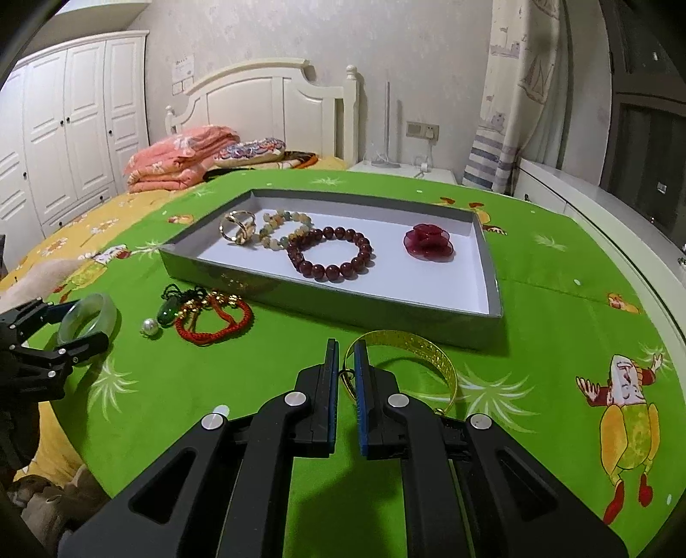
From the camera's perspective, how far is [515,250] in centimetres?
26.4

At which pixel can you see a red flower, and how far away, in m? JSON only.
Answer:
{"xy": [428, 240], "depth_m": 0.232}

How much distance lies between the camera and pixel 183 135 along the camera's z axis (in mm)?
1150

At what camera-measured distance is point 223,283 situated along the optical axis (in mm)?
199

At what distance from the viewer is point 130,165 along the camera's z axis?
3.909ft

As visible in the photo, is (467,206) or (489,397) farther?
(467,206)

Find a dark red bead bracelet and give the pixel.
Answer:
(332, 253)

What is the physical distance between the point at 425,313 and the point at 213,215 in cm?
25.8

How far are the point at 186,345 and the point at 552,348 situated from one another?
27.2cm

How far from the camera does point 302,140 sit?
138.0cm

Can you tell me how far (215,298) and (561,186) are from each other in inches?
27.84

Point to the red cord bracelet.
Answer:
(214, 322)

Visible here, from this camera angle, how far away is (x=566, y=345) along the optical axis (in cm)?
15.1

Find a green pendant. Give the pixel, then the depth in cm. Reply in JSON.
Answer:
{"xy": [167, 312], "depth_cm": 18.1}

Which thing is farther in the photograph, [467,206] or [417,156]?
[417,156]

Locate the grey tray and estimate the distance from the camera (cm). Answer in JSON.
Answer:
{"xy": [489, 274], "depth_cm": 18.0}

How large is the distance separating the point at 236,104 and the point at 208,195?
54.90 inches

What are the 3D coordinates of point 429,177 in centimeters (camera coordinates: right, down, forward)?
(38.5, -48.3, 109.8)

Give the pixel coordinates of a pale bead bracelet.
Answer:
[279, 229]

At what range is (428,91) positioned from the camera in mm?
1050

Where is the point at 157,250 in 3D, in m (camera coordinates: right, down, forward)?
(-0.239, -0.042, 0.274)

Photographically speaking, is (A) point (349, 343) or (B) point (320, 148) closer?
(A) point (349, 343)

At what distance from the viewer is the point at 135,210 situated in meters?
0.962
